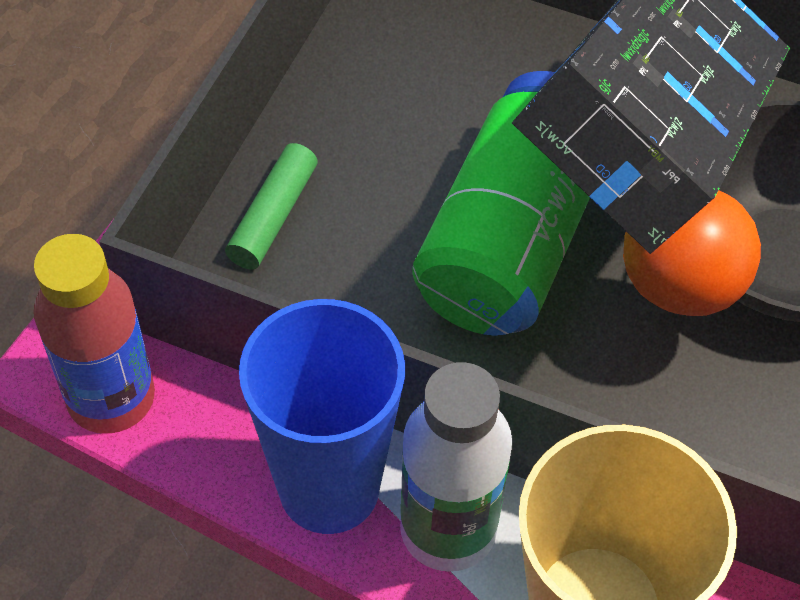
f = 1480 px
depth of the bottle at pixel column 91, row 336 About 650 mm.
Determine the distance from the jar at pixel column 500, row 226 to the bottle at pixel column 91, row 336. About 199 mm.
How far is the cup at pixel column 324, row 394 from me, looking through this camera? About 681 mm.
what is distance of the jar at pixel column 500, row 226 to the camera About 706 mm.
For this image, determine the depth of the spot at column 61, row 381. About 688 mm.
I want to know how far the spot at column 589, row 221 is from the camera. About 790 mm.
